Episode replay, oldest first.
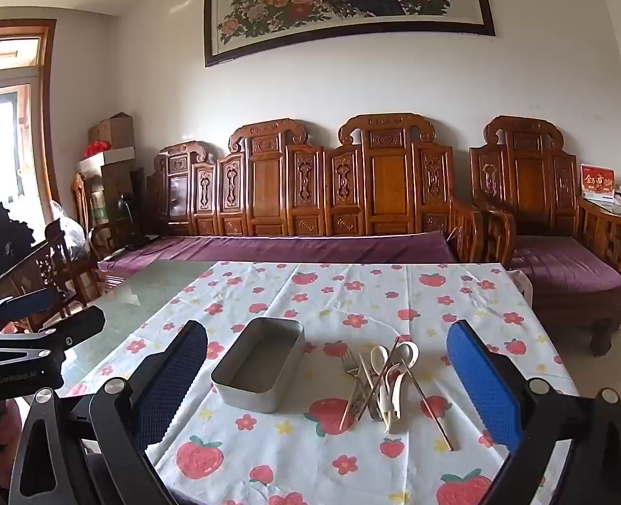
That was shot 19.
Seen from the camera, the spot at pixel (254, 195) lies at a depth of one hundred seventy-three centimetres.
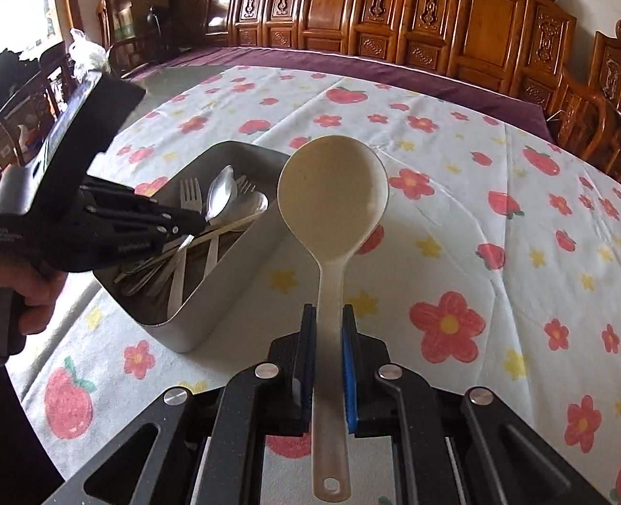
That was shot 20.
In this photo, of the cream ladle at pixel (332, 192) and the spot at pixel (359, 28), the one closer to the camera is the cream ladle at pixel (332, 192).
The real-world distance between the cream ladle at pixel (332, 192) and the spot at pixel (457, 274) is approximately eighteen centimetres.
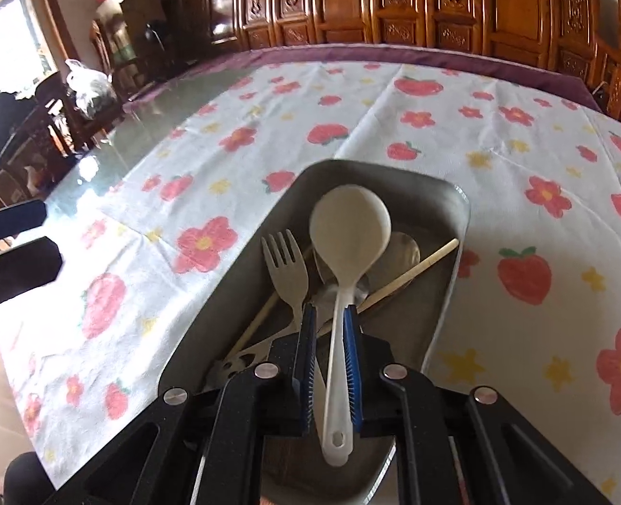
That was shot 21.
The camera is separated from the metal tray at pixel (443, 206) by nineteen centimetres.
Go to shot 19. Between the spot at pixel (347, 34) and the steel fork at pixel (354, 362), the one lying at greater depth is the spot at pixel (347, 34).
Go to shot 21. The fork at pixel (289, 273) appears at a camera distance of twenty centimetres.
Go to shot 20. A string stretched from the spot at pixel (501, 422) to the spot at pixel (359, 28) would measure one hundred thirty-seven centimetres.
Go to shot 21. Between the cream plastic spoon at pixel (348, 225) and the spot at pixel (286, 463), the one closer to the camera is the spot at pixel (286, 463).
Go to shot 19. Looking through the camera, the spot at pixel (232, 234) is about one hundred eighty-one centimetres away.
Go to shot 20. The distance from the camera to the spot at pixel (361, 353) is nine centimetres.
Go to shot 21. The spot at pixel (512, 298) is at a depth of seventeen centimetres.
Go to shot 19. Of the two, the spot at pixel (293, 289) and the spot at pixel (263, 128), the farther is the spot at pixel (263, 128).
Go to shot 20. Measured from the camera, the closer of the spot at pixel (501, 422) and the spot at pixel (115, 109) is the spot at pixel (501, 422).
